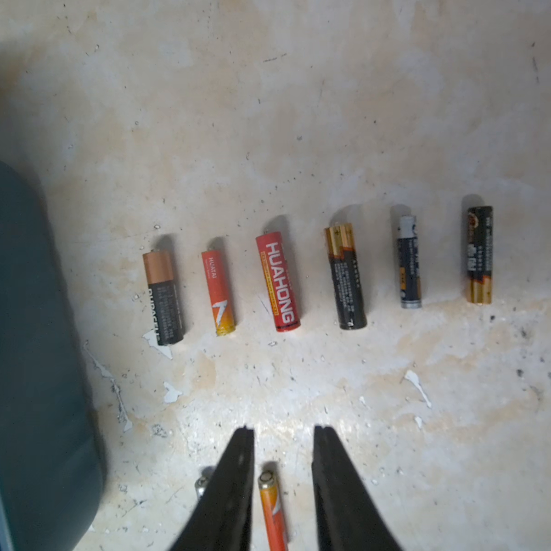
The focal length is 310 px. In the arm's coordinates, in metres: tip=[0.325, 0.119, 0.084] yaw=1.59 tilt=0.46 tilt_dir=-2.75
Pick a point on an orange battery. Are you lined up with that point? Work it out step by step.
Orange battery: pixel (272, 510)
Spot straight below the gripper: (302, 366)
Gap right in the picture ≈ -0.015 m
Gap up in the picture ≈ -0.072 m
Picture right, in the arm's axes = (cos(yaw), sin(yaw)) = (cos(1.59), sin(1.59)) = (-0.019, 1.000)
Picture up, in the arm's axes = (-sin(yaw), cos(yaw)) = (-1.000, -0.019)
Move = gap right × picture right + gap up × picture up = -0.015 × (-0.019, 1.000) + (-0.072) × (-1.000, -0.019) = (0.072, -0.014) m
Goal = tip + move = (0.325, 0.119) + (0.072, -0.014) = (0.397, 0.105) m
Length of the move = √(0.072² + (-0.014)²) = 0.073 m
Lined up (within 0.02 m)? 0.073 ≥ 0.02, so no
